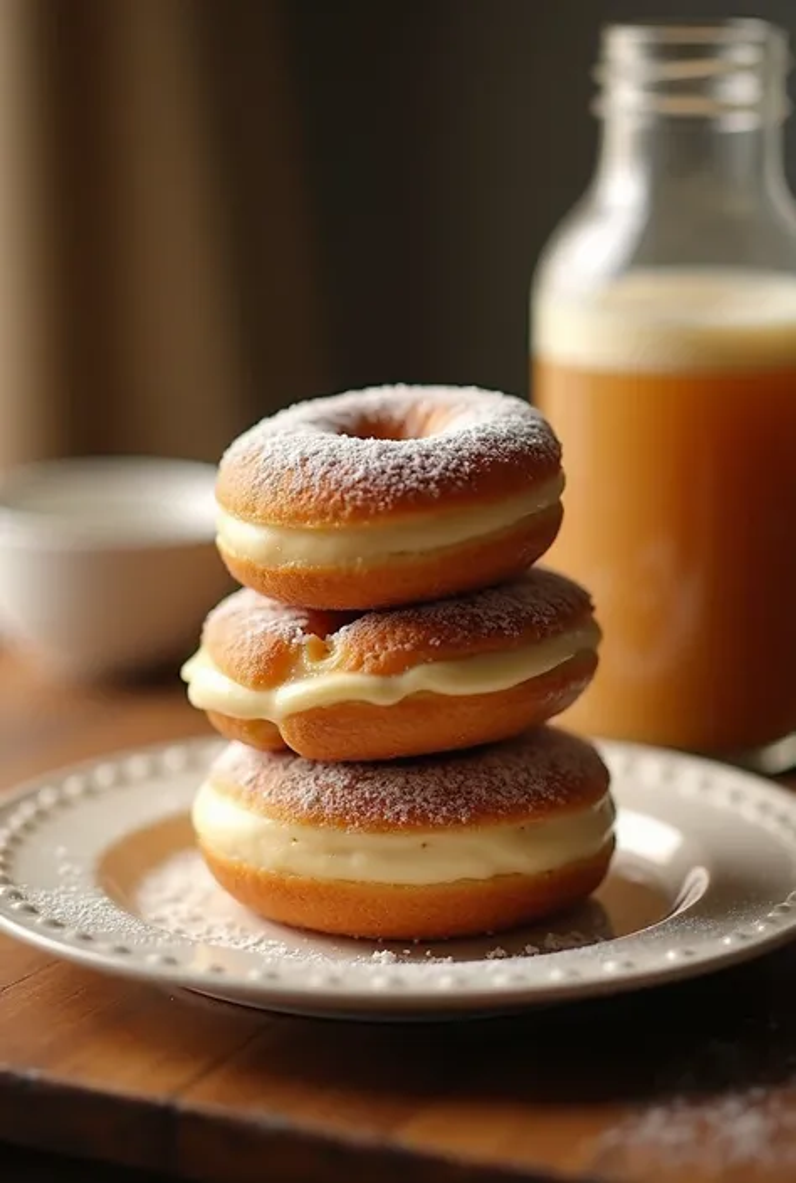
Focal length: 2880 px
[INFO] sensor-to-donut @ (x=408, y=836) distance: 0.583 m
[INFO] the top donut @ (x=388, y=497) distance from the stack of donut @ (x=400, y=673): 0.036 m
[INFO] more remote of the point at (x=758, y=670) and the stack of donut @ (x=400, y=673): the point at (x=758, y=670)
[INFO] which nearer the top donut @ (x=388, y=497) or the point at (x=670, y=378): the top donut @ (x=388, y=497)
[INFO] the donut @ (x=408, y=836) distance from the point at (x=602, y=703): 0.189 m
[INFO] range the point at (x=697, y=168) to the point at (x=670, y=378): 0.061 m
[INFO] the point at (x=697, y=168) depth: 0.755 m
